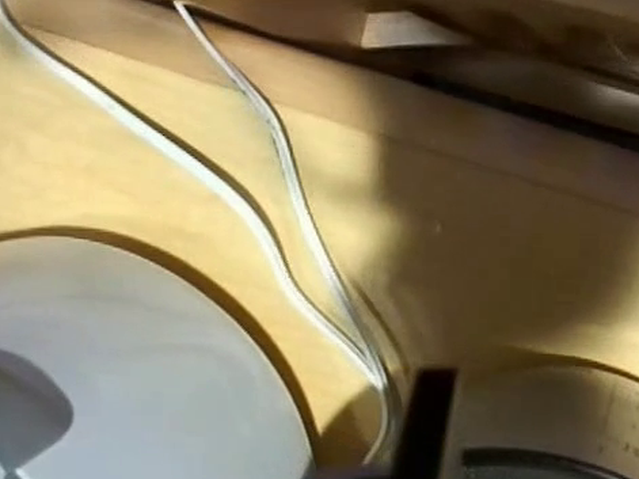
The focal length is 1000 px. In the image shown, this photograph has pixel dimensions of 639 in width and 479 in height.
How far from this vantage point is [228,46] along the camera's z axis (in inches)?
20.77

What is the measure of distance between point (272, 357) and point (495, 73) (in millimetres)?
208

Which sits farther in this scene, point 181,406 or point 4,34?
point 4,34

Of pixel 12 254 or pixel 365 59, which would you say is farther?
pixel 365 59

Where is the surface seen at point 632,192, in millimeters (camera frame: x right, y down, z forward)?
(153, -24, 475)

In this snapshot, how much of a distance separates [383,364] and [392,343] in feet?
0.041

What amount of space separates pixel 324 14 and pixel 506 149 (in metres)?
0.163

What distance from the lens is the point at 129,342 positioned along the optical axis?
0.461 m

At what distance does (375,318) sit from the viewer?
53.9cm

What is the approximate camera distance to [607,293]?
0.493 m

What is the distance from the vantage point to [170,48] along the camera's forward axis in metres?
0.535

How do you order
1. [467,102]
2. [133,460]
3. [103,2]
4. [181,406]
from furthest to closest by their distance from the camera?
[103,2] → [467,102] → [181,406] → [133,460]

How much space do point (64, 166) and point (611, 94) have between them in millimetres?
294

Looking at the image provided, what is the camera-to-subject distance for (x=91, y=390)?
0.422 metres

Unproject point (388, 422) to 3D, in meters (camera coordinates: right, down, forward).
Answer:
(0.036, 0.095, 0.520)

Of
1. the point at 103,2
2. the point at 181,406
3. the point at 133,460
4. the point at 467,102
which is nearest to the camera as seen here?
the point at 133,460

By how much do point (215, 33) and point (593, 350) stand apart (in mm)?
251

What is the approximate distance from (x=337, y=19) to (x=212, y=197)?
151 mm

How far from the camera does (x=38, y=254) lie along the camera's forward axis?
0.516 m

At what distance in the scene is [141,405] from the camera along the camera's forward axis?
43.5 centimetres

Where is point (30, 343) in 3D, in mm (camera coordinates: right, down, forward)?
(-112, 42, 431)

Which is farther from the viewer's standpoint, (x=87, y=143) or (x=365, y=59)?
(x=365, y=59)

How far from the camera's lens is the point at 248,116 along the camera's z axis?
52.6 centimetres
